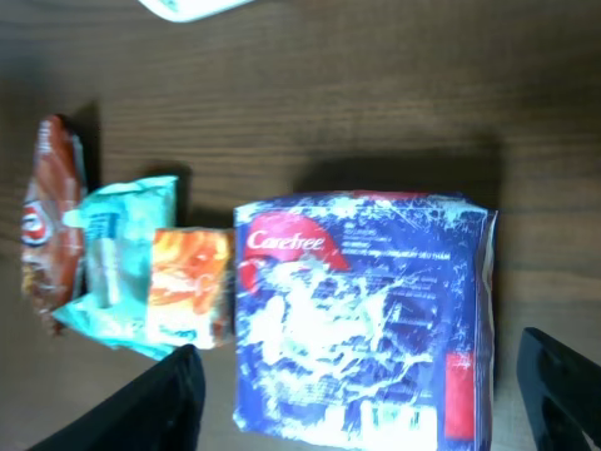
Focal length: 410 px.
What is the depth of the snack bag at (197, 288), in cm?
26.2
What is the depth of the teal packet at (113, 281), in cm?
27.8
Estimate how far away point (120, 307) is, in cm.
25.9
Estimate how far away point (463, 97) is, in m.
0.226
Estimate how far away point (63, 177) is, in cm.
30.1
